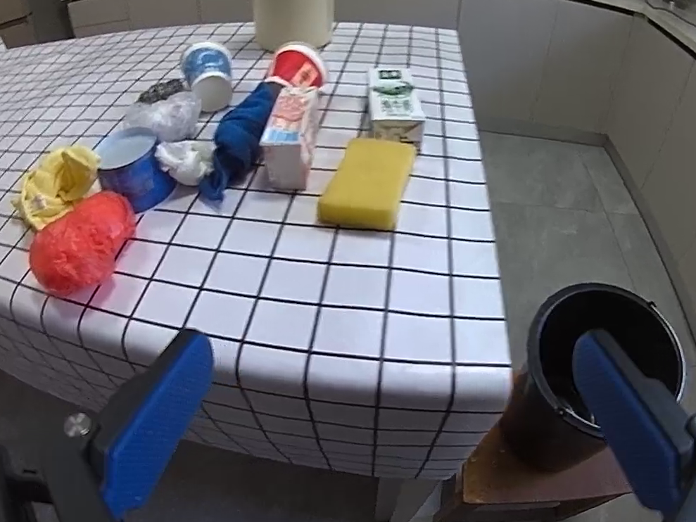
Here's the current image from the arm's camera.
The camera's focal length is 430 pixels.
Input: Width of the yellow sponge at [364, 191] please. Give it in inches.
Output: 2.4 in.
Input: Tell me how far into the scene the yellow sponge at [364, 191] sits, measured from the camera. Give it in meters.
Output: 0.350 m.
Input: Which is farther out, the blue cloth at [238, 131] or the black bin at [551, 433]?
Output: The black bin.
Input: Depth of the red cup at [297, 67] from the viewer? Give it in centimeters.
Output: 46.6 cm.
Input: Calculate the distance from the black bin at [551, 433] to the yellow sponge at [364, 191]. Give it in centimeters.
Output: 39.5 cm.
